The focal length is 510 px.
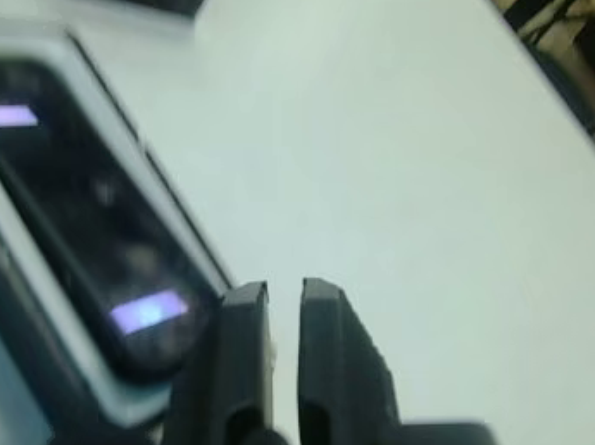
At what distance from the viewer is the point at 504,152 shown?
0.38 meters

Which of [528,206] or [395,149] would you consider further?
[528,206]

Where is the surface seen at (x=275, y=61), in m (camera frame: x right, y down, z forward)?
(-0.011, -0.073, 0.253)

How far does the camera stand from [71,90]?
134 mm

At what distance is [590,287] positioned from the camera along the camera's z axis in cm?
33.9

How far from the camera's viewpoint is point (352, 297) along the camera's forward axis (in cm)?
18.9

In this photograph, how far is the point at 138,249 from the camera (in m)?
0.12

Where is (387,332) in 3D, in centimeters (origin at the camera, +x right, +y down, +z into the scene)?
(3.4, 4.1, 19.0)

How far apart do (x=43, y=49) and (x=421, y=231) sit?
172 millimetres

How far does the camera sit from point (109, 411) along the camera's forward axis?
0.09 meters

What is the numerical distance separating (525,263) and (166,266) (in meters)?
0.24

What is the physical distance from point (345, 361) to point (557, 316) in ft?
0.81

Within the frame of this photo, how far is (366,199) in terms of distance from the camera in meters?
0.23

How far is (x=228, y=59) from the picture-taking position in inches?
9.07

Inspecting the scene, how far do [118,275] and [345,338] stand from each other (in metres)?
0.05

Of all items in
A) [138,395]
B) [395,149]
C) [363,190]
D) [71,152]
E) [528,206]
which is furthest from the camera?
[528,206]

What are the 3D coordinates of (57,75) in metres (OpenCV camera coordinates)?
(-0.060, -0.036, 0.135)

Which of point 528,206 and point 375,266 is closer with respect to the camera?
point 375,266

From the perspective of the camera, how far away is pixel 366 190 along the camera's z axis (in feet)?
0.78

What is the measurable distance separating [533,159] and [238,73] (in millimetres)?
269

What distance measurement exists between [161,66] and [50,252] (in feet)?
0.37

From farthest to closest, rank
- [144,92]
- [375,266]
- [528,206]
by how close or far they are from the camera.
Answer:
[528,206]
[375,266]
[144,92]

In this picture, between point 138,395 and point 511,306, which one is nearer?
point 138,395
